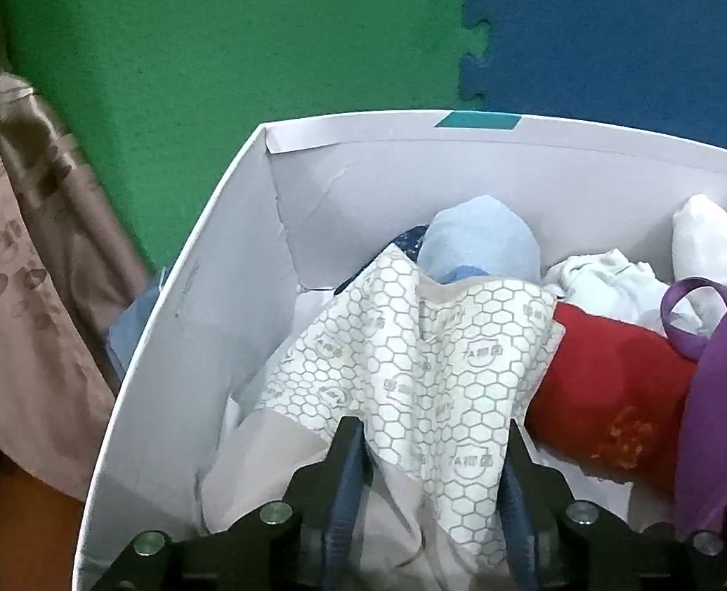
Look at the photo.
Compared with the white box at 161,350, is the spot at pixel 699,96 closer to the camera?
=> no
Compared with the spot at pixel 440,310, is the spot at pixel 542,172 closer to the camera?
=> no
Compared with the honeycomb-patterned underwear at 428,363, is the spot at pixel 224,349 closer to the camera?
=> no
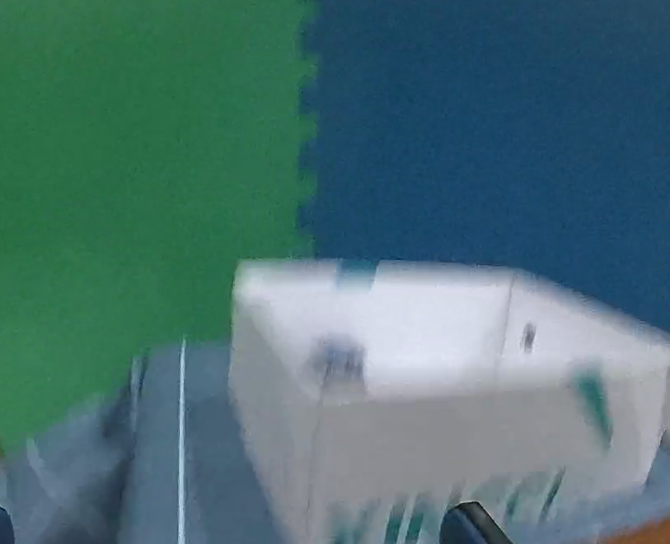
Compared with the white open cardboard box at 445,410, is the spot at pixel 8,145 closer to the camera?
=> no
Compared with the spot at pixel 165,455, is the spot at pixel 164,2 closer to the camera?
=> no
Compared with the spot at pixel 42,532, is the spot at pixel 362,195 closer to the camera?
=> no
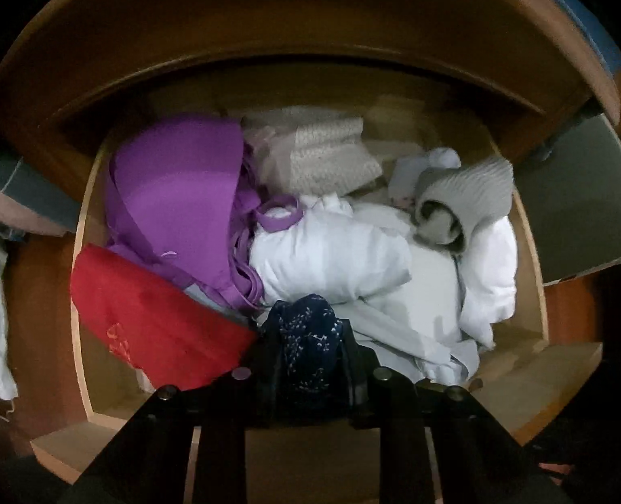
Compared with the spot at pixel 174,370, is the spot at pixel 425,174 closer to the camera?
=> no
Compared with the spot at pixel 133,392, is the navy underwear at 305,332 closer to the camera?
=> yes
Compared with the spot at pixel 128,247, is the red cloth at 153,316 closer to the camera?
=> yes
